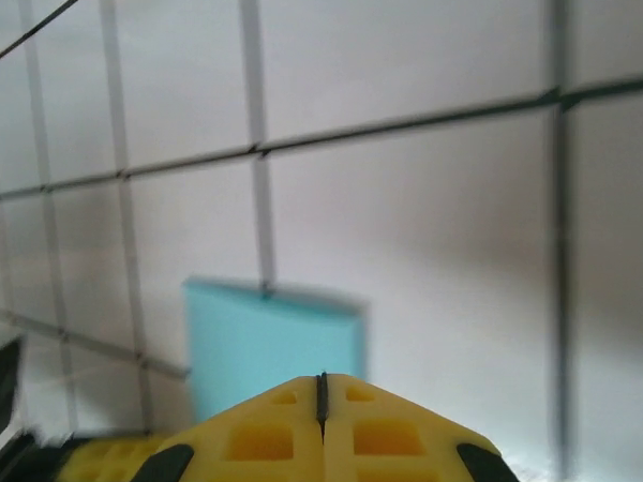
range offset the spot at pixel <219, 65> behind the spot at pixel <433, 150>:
4.8 cm.
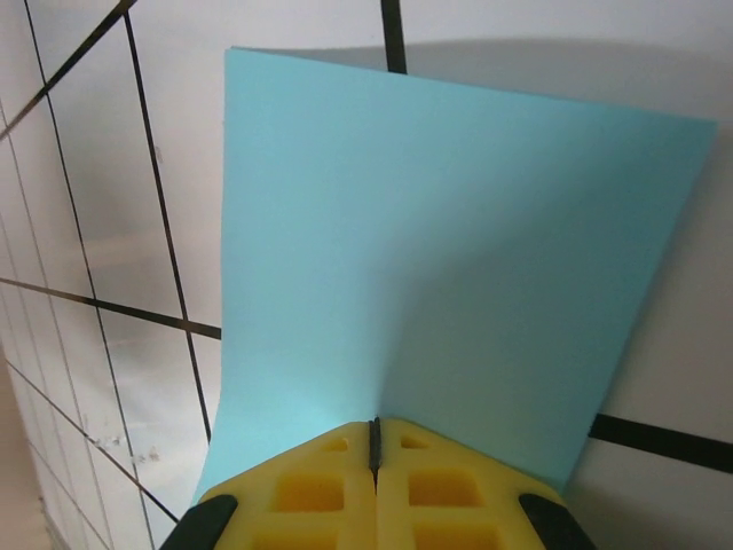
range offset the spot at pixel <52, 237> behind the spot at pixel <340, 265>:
16.0 cm.
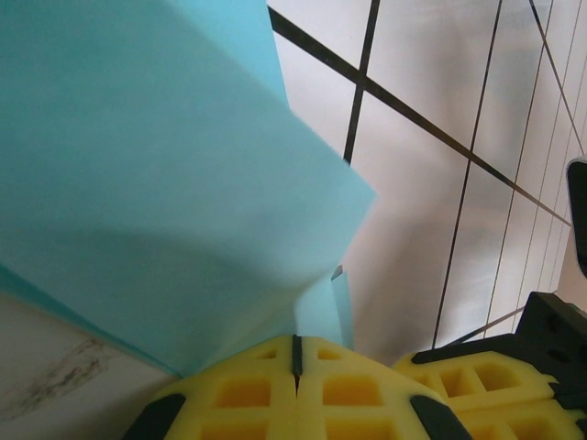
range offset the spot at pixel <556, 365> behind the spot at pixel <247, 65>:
3.7 cm.
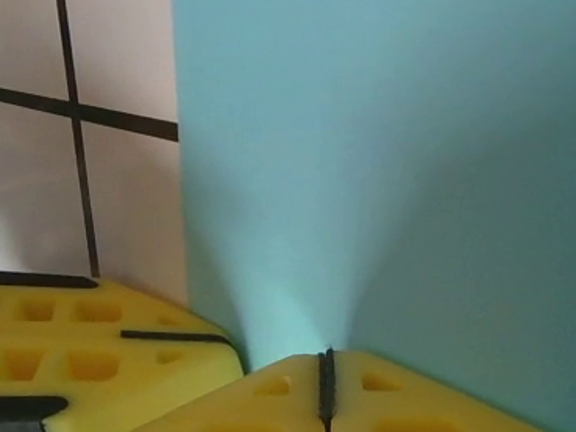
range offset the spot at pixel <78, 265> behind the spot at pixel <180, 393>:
5.1 cm.
